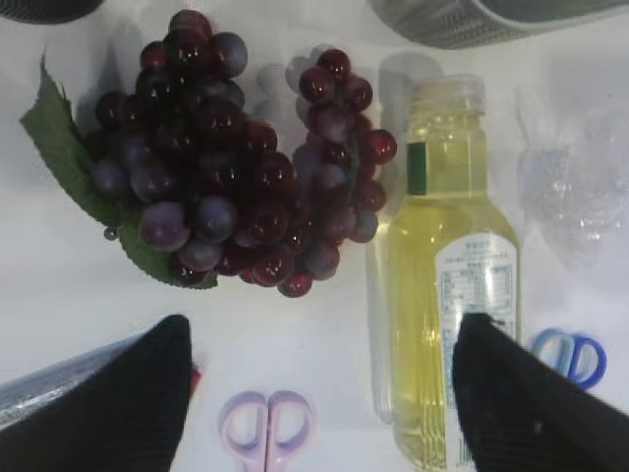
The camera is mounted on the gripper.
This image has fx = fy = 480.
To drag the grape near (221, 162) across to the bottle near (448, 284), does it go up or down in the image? down
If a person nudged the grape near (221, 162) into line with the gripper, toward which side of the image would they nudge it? right
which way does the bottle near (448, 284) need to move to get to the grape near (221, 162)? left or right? left
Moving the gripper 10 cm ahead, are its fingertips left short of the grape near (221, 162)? no
